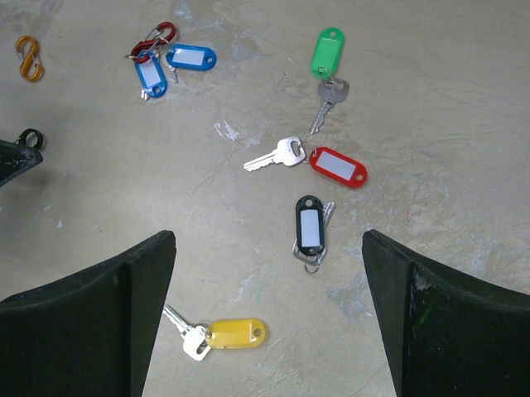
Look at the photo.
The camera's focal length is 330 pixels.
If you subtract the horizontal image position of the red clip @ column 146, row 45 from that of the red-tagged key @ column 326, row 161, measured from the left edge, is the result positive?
Yes
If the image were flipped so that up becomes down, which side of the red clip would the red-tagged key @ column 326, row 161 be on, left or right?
Right
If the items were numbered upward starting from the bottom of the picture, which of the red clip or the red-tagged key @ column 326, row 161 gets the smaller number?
The red-tagged key
